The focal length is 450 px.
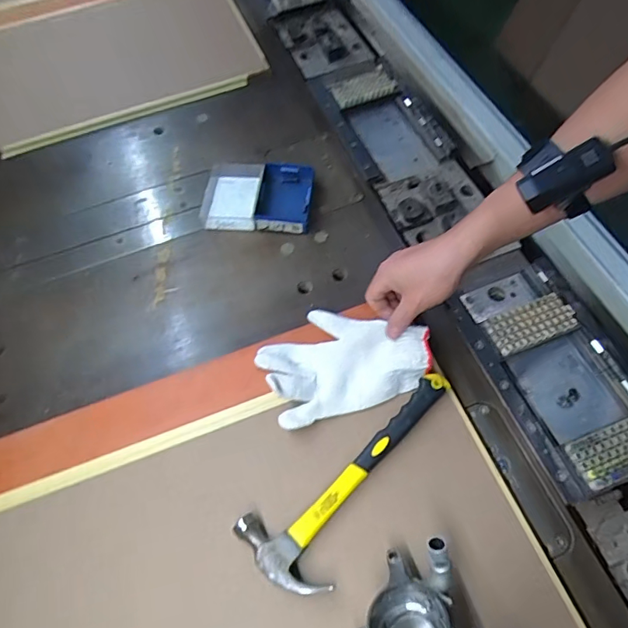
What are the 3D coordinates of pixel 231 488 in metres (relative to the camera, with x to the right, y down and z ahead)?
(-0.090, 0.190, 0.489)

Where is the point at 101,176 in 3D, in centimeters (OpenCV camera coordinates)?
(-35.6, -23.0, 75.1)

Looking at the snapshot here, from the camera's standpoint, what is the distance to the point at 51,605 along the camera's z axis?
1.515ft

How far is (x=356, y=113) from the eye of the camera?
77.3cm

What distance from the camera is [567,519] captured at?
462 mm

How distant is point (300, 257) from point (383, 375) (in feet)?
0.722

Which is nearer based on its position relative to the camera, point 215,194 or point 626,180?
point 626,180

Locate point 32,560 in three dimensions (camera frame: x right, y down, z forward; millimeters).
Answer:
(-298, 261, 475)

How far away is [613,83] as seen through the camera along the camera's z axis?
38.8 centimetres

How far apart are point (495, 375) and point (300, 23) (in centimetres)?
79.4

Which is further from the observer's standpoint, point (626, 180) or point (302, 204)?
point (302, 204)

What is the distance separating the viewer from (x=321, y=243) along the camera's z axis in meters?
0.644

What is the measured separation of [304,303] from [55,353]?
343 millimetres

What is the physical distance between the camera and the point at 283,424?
1.598 feet

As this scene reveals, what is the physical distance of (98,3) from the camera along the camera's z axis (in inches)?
39.67

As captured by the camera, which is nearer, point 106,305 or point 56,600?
point 56,600

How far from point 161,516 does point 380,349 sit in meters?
0.305

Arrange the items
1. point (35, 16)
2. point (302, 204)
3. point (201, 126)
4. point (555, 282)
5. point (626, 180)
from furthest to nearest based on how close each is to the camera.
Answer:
point (35, 16) > point (201, 126) > point (302, 204) > point (555, 282) > point (626, 180)

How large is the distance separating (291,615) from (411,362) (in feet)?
0.924

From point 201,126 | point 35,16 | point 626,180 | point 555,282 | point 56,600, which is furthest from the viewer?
point 35,16

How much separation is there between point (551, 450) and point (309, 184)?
1.543 ft

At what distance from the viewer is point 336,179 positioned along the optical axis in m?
0.691

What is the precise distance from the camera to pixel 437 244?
0.464 meters
